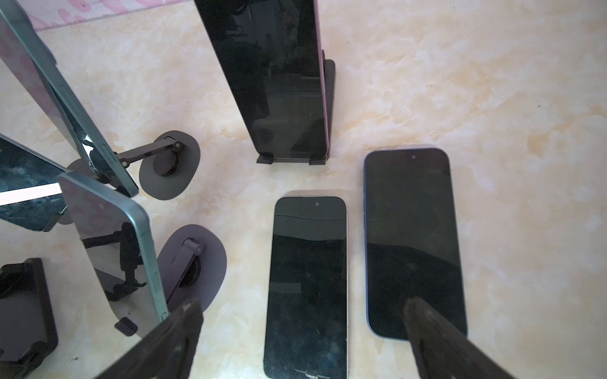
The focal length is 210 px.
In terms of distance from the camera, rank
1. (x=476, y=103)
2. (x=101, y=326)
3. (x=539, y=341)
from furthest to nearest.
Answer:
(x=101, y=326) > (x=476, y=103) > (x=539, y=341)

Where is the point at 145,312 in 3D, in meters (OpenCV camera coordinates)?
(-0.118, 0.086, 0.160)

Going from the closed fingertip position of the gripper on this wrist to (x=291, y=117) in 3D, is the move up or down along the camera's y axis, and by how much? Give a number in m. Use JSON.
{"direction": "up", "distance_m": 0.106}

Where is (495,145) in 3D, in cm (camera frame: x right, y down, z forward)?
(17.2, -3.7, 18.8)

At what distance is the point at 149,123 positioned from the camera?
290mm

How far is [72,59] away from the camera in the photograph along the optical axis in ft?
1.214

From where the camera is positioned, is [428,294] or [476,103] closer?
[428,294]

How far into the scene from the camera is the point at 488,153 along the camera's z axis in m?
0.188

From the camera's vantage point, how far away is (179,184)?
25.2 centimetres

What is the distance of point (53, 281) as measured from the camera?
0.849 feet

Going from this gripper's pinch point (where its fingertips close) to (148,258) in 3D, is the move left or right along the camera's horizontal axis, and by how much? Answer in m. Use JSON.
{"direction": "left", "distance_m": 0.092}

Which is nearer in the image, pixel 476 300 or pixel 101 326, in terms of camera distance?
pixel 476 300

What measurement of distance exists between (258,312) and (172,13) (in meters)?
0.433

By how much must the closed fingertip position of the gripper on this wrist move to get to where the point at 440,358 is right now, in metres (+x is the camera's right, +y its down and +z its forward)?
(0.048, 0.003, -0.023)

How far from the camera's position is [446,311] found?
160 millimetres

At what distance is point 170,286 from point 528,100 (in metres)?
0.368

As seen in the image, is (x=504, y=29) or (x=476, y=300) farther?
(x=504, y=29)

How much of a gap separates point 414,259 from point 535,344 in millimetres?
92

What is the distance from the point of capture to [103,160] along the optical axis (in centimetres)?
17.2

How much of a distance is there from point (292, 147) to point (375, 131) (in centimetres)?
8.7

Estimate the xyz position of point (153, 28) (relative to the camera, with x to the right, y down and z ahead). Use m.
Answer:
(-0.239, -0.244, 0.342)

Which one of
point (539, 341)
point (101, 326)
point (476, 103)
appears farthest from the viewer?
point (101, 326)

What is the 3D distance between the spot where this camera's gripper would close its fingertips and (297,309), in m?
0.100

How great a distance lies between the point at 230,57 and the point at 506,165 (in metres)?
0.236

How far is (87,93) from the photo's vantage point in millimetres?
337

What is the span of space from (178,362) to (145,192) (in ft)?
0.781

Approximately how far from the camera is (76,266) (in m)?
0.257
